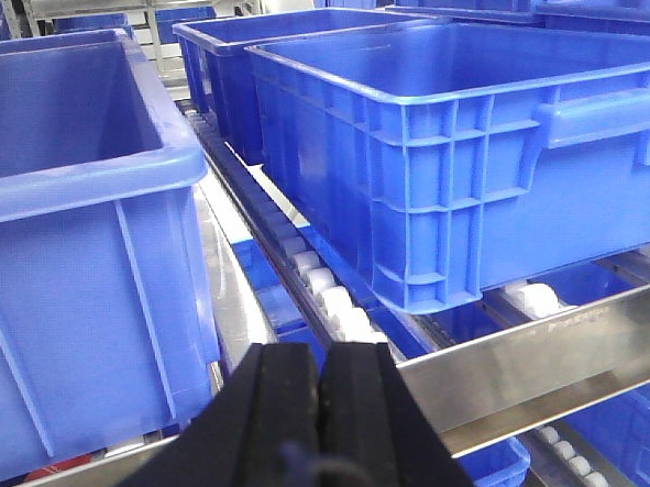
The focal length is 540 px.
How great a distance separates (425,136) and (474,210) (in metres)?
0.073

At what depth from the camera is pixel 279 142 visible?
61.5cm

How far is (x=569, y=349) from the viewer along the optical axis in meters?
0.400

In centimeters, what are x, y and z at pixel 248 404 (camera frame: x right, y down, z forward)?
(-1.2, 2.6, 8.8)

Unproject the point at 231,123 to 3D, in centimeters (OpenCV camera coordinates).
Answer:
(-13.0, -16.7, 74.6)

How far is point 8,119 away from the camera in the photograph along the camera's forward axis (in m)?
0.624

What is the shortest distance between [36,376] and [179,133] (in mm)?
153

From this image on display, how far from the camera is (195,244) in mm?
305

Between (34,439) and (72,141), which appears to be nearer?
(34,439)

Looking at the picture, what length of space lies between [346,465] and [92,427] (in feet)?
0.954

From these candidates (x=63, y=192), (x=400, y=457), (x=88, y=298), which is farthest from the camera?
(x=88, y=298)

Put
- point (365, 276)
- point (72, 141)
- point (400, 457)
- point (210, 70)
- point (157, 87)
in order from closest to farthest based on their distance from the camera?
point (400, 457) < point (157, 87) < point (365, 276) < point (72, 141) < point (210, 70)

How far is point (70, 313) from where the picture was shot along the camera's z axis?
0.288m

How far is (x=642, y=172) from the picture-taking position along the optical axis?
45.3 cm

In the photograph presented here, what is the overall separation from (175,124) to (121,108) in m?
0.405

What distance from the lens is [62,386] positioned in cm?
30.4

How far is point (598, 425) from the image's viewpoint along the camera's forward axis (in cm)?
89.6

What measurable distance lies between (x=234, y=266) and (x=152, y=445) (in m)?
0.205

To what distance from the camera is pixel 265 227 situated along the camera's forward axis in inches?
23.41

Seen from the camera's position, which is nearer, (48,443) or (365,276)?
(48,443)

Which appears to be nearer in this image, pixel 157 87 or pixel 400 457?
pixel 400 457

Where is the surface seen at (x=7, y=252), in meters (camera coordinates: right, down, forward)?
(-0.154, 0.004, 0.261)

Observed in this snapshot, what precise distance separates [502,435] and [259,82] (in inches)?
17.88
